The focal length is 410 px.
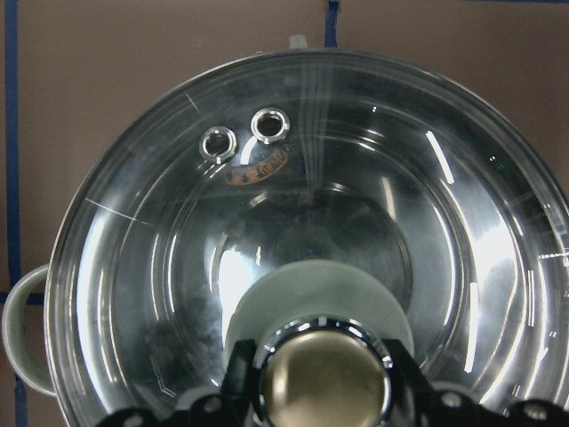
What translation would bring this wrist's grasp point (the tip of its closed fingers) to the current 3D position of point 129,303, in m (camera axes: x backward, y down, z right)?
(-0.052, -0.011, -0.092)

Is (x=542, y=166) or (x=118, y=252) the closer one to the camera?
(x=542, y=166)

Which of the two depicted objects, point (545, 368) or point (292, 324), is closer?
point (292, 324)

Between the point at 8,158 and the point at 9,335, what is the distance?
0.571ft

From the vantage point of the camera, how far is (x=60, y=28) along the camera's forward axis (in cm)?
31.0

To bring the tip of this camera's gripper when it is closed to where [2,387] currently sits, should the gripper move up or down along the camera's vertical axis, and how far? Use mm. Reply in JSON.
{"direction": "down", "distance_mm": 83}

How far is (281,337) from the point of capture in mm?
124

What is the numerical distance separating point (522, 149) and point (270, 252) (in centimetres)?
14.6

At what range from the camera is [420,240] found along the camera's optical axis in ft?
0.807

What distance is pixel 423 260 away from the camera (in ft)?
0.813

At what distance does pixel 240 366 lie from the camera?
0.442 feet

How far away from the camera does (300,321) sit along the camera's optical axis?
0.415 ft

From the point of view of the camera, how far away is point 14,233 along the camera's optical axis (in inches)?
12.70

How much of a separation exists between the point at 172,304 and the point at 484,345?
177mm

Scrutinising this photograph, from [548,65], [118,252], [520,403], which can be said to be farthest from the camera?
[548,65]

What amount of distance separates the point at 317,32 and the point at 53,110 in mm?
208

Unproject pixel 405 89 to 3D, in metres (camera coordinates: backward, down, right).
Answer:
(-0.186, -0.056, 0.054)

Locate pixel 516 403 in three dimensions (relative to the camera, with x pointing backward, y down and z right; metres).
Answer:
(-0.107, 0.049, 0.060)

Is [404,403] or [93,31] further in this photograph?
[93,31]

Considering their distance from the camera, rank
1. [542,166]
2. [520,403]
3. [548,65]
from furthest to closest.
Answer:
[548,65], [542,166], [520,403]

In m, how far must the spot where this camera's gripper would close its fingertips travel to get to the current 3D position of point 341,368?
0.041

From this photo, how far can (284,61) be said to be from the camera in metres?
0.183

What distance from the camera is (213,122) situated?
0.199 m

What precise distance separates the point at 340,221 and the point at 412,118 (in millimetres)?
82

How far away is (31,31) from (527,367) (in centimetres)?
38.9

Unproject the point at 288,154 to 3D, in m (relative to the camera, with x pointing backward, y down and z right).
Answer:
(-0.229, -0.033, 0.001)

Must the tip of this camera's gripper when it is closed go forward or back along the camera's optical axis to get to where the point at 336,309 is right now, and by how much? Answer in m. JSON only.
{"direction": "back", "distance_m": 0.022}
